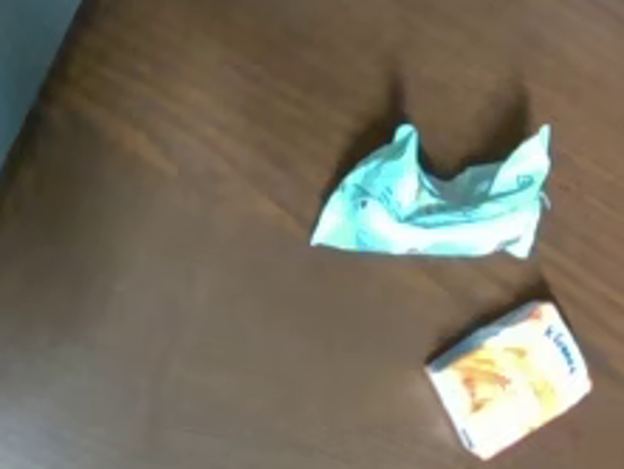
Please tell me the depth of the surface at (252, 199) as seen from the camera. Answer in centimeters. The camera is 48.0 cm from the surface at (252, 199).
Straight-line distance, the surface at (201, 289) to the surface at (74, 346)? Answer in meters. approx 0.068 m
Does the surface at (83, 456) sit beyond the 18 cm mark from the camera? Yes
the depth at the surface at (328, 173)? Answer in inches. It's about 19.3 in away.
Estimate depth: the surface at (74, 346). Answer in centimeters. The depth is 45.2 cm.
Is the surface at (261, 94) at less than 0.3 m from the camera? No
